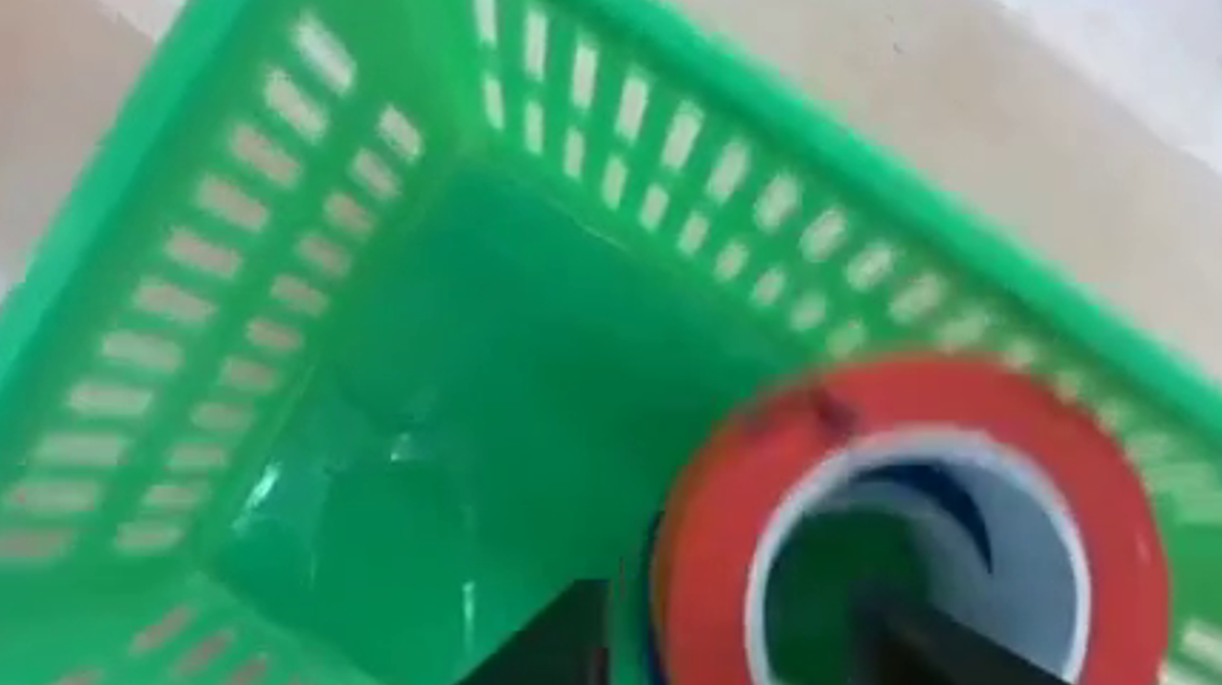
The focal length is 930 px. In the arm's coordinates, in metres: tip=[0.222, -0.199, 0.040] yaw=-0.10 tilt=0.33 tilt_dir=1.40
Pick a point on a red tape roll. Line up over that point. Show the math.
Red tape roll: pixel (709, 575)
Spot straight below the gripper: (750, 633)
Offset right in the image ~ -0.006 m
Offset up in the image ~ 0.006 m
Image right, in the arm's axes = (cos(yaw), sin(yaw)) = (cos(-0.10), sin(-0.10)) = (0.995, -0.100)
Image up, in the arm's axes = (-sin(yaw), cos(yaw)) = (0.100, 0.995)
Move = offset right * image right + offset up * image up = -0.006 * (0.995, -0.100) + 0.006 * (0.100, 0.995) = (-0.005, 0.007) m
Goal = tip + move = (0.222, -0.199) + (-0.005, 0.007) = (0.217, -0.192) m
Distance to move = sqrt((-0.005)**2 + 0.007**2) = 0.009 m
Lined up before moving (within 0.02 m)? 0.009 < 0.02, so yes
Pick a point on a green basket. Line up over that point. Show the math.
Green basket: pixel (326, 392)
Spot straight below the gripper: (750, 633)
Offset right in the image ~ -0.064 m
Offset up in the image ~ 0.031 m
Image right, in the arm's axes = (cos(yaw), sin(yaw)) = (cos(-0.10), sin(-0.10)) = (0.995, -0.100)
Image up, in the arm's axes = (-sin(yaw), cos(yaw)) = (0.100, 0.995)
Move = offset right * image right + offset up * image up = -0.064 * (0.995, -0.100) + 0.031 * (0.100, 0.995) = (-0.061, 0.037) m
Goal = tip + move = (0.222, -0.199) + (-0.061, 0.037) = (0.161, -0.162) m
Distance to move = sqrt((-0.061)**2 + 0.037**2) = 0.071 m
Lined up before moving (within 0.02 m)? 0.071 >= 0.02, so no
